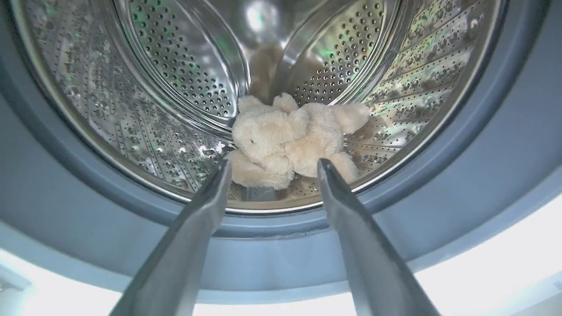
[request] What's nearer the camera in this picture, the surface at x=55, y=192 or the surface at x=310, y=220? Reply in plain English.
[reply] The closer one is the surface at x=55, y=192.
[request] What's the z-distance of the surface at x=144, y=222 from the camera? Reply in plain English.
[reply] 162 mm.
[request] Find the distance between the surface at x=400, y=224 and the camera. Reply in plain English.
[reply] It's roughly 185 mm from the lens.
[request] The surface at x=412, y=197 — depth? Reply in plain English.
[reply] I'd estimate 190 mm.
[request] Distance of the surface at x=124, y=205 from the lens? Reply in plain English.
[reply] Roughly 159 mm from the viewpoint.
